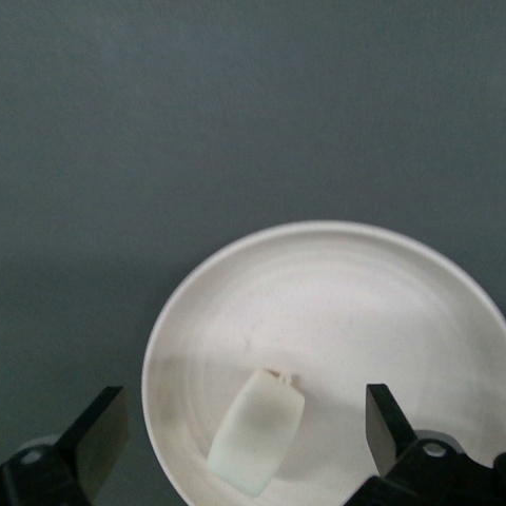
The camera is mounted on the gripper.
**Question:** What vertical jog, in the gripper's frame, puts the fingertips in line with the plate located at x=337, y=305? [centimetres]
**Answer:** 3.2 centimetres up

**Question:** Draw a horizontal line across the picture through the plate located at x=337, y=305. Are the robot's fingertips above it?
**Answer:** no

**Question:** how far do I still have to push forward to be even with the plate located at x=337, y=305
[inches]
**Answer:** 2.3 inches

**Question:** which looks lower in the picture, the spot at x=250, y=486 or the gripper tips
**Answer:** the spot at x=250, y=486

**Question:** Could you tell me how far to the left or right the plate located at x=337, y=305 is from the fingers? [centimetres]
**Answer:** 4.4 centimetres to the right

